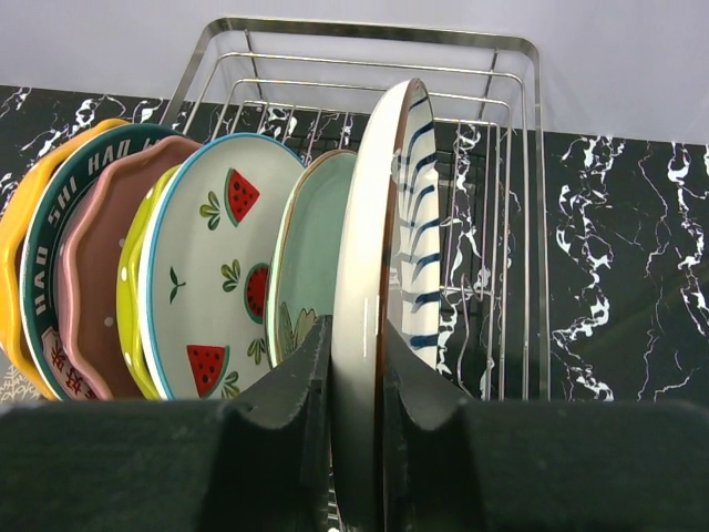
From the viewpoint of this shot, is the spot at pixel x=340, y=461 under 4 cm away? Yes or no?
No
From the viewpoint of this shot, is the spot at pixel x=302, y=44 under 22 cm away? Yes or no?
No
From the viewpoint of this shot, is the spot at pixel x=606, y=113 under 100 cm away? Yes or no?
Yes
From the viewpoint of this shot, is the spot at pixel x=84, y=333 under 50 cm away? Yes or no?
Yes
